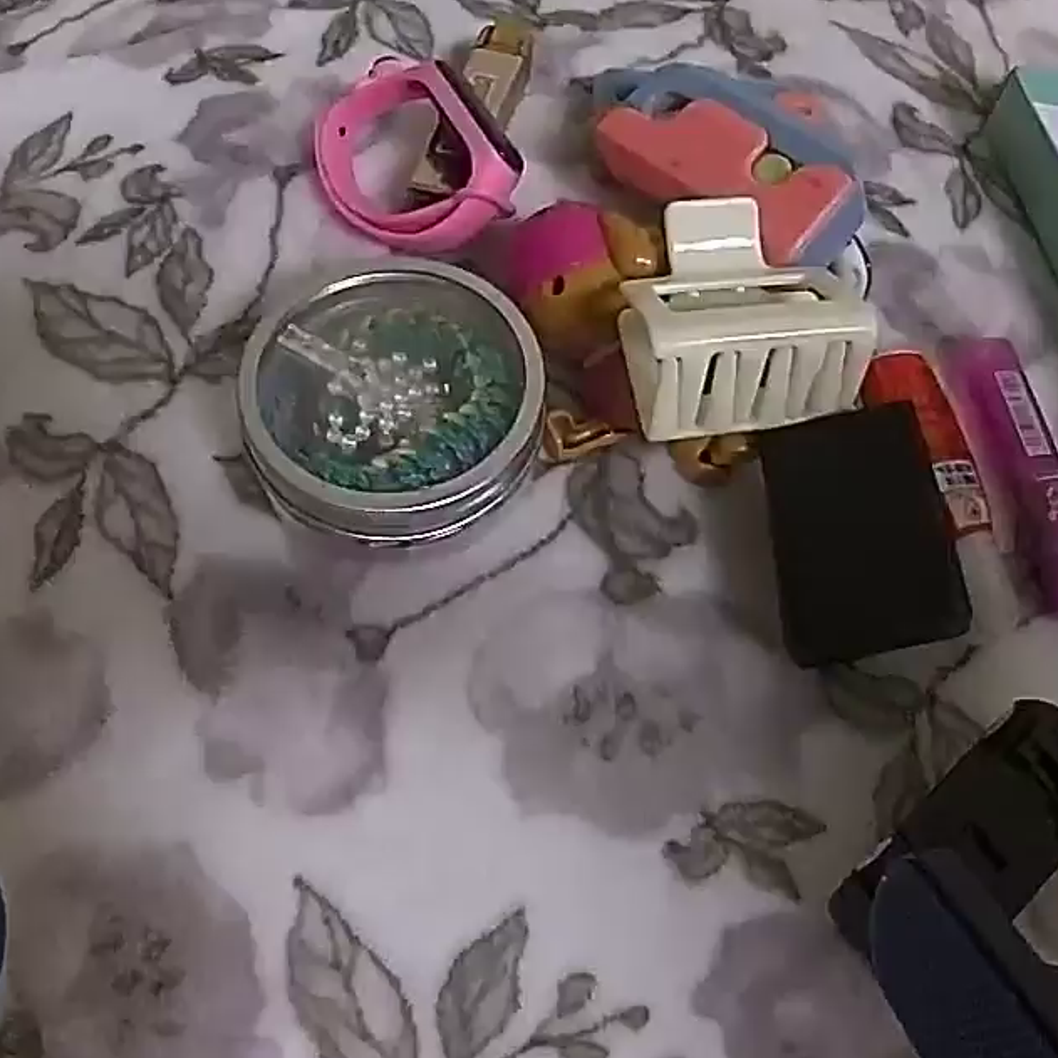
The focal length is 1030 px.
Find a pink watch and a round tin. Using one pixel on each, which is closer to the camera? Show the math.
Pink watch: pixel (468, 148), depth ≈ 26.8 cm
Round tin: pixel (394, 398), depth ≈ 23.1 cm
Comparison: 23.1 < 26.8
Closer to the camera: round tin
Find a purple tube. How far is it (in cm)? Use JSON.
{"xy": [1055, 549], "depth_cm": 22.7}
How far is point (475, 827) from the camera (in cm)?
21.6
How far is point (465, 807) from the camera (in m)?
0.218
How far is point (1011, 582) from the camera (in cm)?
23.4
